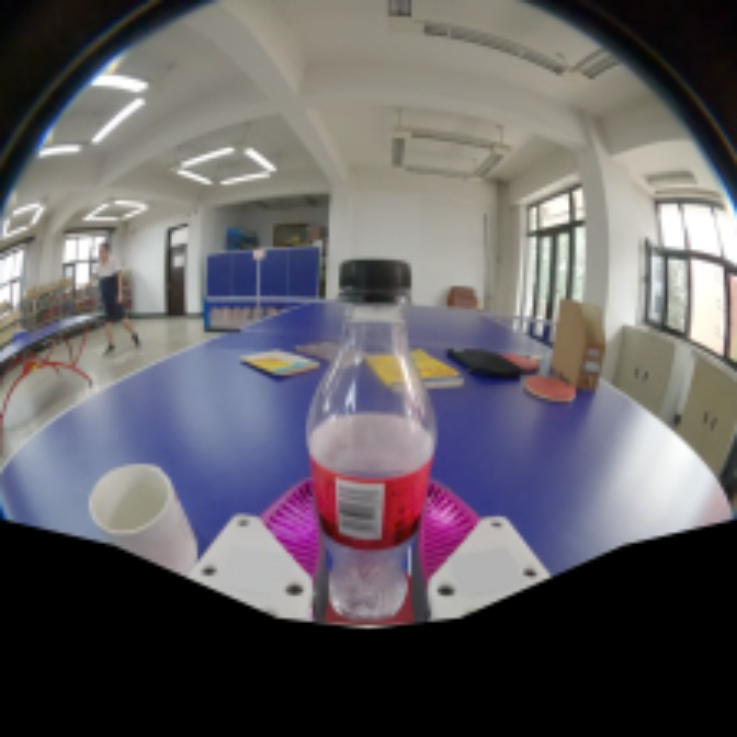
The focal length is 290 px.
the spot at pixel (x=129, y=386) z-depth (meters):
0.558
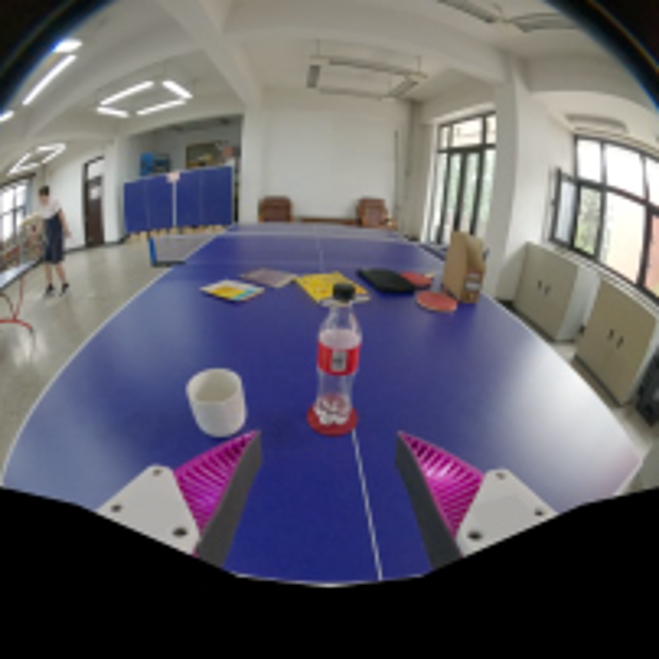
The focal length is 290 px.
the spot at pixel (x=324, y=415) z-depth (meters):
0.472
